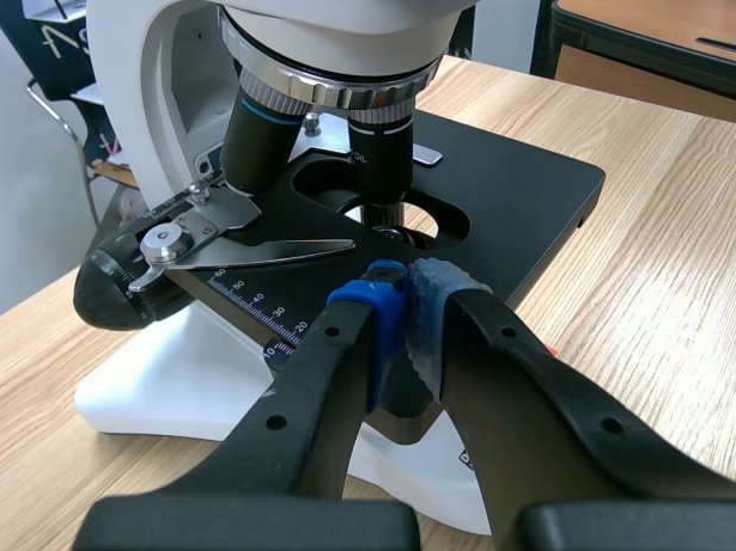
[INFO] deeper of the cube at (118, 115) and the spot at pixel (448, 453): not in the image
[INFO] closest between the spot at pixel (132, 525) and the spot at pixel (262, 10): the spot at pixel (132, 525)
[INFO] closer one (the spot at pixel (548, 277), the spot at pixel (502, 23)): the spot at pixel (548, 277)
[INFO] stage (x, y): (506, 194)
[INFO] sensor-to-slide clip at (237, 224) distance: 6.9 inches
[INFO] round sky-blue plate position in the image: round sky-blue plate not visible
